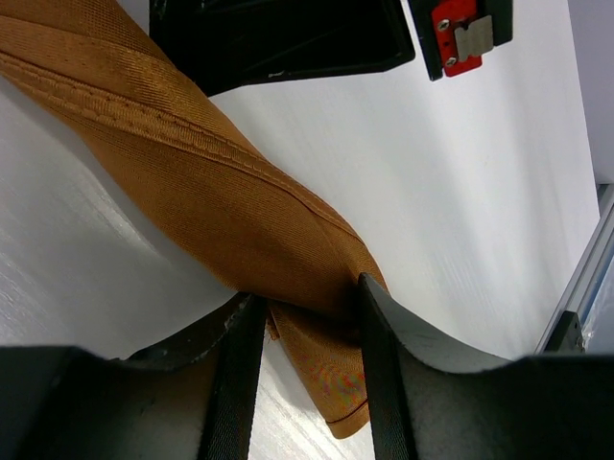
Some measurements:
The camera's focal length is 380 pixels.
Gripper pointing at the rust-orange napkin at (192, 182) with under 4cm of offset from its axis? No.
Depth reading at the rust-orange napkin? About 11.0cm from the camera.
